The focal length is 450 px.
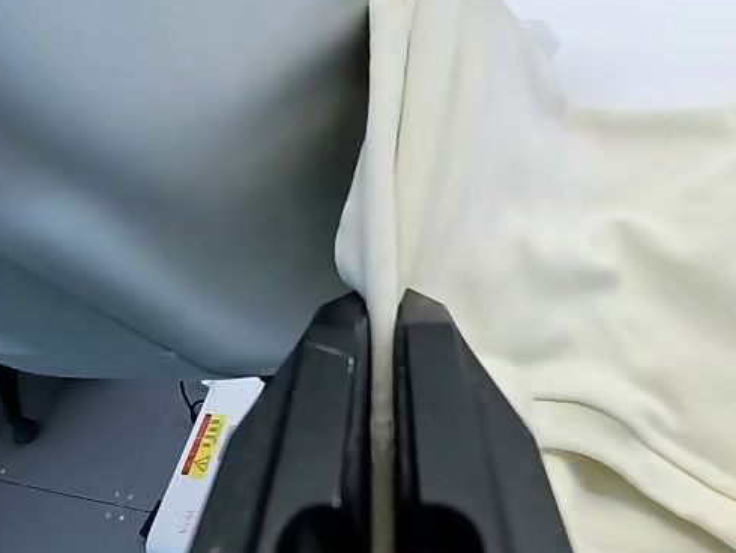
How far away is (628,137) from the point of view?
229mm

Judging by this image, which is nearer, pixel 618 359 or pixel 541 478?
pixel 541 478

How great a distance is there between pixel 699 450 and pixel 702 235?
91mm

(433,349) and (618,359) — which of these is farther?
(618,359)

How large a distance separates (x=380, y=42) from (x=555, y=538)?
0.105 m

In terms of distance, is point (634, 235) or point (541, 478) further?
point (634, 235)

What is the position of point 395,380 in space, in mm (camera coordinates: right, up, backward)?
(4, -16, -70)

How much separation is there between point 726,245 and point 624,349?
0.068 meters

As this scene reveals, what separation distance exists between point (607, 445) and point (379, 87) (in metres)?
0.140

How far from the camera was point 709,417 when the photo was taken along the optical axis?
0.520 feet

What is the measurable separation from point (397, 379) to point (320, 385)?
0.012m

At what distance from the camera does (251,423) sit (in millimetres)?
63

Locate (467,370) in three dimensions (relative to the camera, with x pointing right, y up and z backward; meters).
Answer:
(0.015, -0.014, -0.068)

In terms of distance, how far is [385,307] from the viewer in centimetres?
7.9

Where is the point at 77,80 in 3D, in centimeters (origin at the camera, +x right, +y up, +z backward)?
(-5.1, 3.5, -8.2)

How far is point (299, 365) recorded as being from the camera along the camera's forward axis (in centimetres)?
6.9

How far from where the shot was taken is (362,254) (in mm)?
86

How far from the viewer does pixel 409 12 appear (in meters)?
0.114

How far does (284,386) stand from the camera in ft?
0.218

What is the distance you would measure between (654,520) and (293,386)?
147 mm

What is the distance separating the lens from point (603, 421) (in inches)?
6.30
